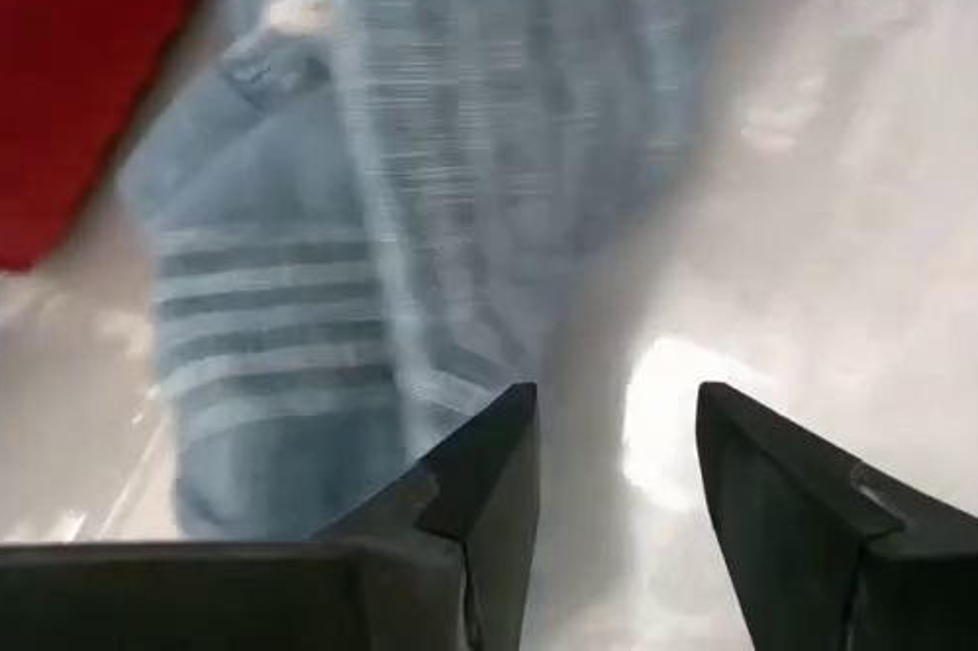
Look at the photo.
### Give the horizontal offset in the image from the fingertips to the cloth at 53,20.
260 millimeters to the left

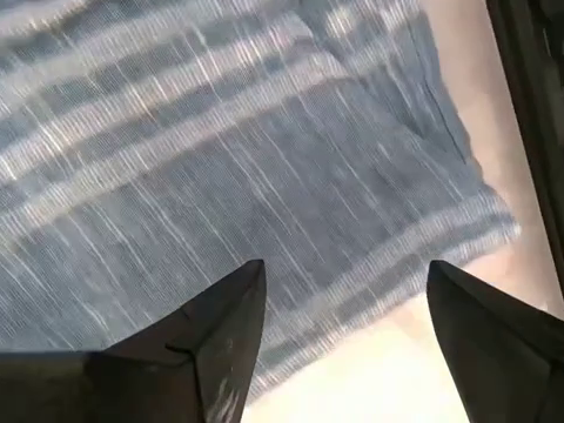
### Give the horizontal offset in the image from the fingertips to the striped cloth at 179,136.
58 millimeters to the left

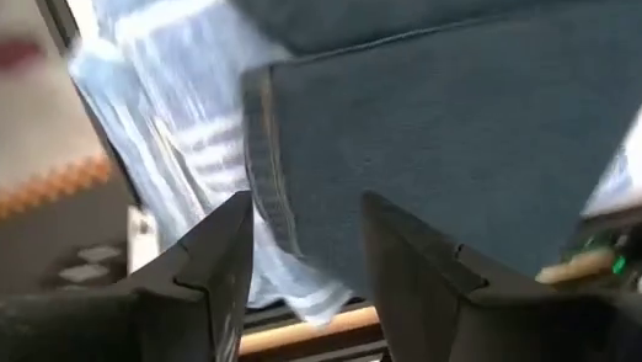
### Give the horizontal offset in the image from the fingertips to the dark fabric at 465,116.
94 millimeters to the right

